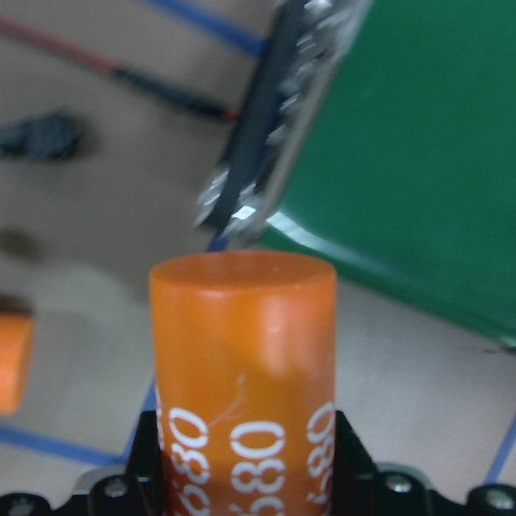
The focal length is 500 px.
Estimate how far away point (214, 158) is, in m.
0.273
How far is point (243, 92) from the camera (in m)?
0.270
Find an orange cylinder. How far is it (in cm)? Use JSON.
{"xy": [243, 319], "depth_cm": 10.6}
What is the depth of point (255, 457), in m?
0.112
